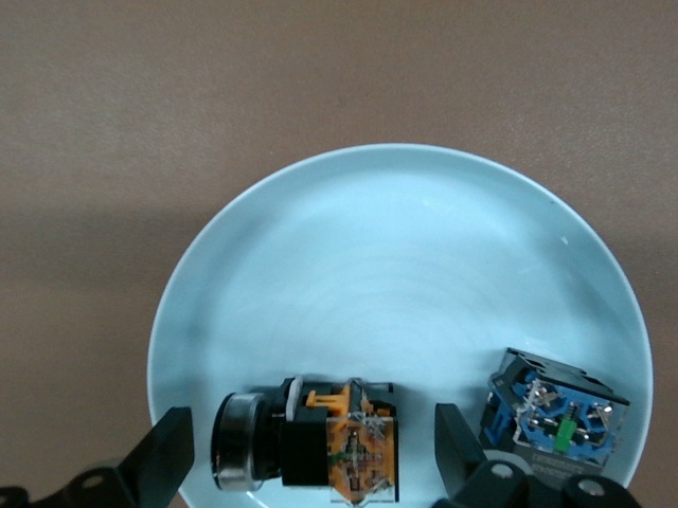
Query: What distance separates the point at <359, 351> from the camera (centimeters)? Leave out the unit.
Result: 16.6
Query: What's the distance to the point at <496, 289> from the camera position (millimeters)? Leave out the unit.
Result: 158
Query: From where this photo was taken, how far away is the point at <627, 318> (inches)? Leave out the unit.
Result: 5.7
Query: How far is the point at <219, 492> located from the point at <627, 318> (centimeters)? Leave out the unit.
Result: 17.2
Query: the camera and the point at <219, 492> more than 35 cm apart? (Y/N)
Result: N
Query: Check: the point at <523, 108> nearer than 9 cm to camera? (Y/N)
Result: N
